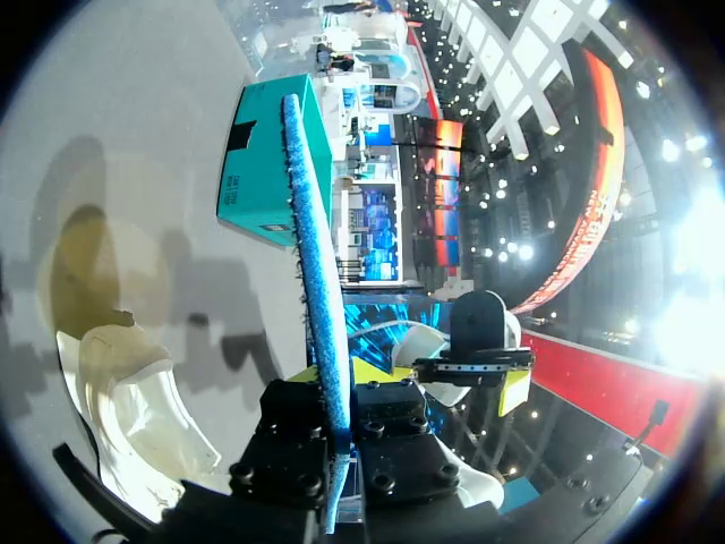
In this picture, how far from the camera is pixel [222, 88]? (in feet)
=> approx. 0.9 feet
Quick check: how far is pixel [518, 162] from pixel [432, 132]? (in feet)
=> approx. 9.1 feet
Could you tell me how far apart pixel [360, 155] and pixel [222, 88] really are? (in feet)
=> approx. 22.0 feet
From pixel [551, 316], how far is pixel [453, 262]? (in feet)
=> approx. 10.4 feet
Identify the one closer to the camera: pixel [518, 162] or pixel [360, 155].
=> pixel [518, 162]
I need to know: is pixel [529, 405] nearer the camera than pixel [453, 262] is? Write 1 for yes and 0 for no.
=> 1
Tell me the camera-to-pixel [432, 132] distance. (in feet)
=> approx. 19.5 feet
